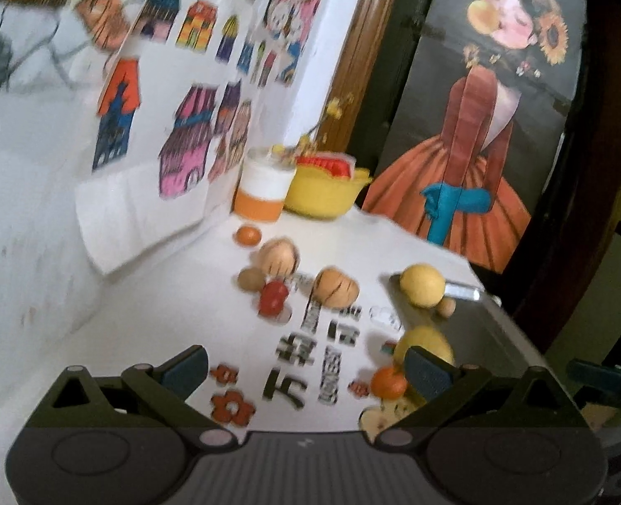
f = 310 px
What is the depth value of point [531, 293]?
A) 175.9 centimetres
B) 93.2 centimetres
B
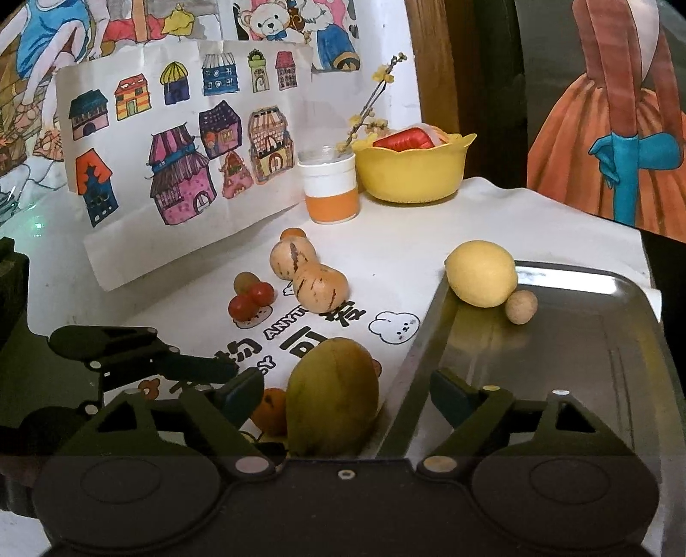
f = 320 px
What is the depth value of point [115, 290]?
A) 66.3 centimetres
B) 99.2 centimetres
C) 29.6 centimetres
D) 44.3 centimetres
C
